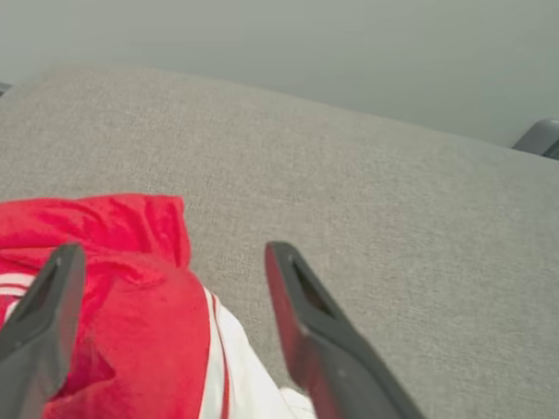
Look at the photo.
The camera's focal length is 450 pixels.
In this photo, of pixel <2, 168> and pixel <391, 44>, the one closer to the camera is pixel <2, 168>.
The extra depth of pixel <520, 68> over pixel <233, 102> is 0.268 meters.
The distance of pixel <474, 65> from pixel <391, 44> is about 0.111 meters.
Measured in 3D, the distance from pixel <520, 68> to pixel <2, 168> is 0.628 meters.
Pixel <474, 65> is more remote from the camera than pixel <96, 87> by 0.292 meters.
The camera sees pixel <454, 60> at a depth of 0.637 meters.
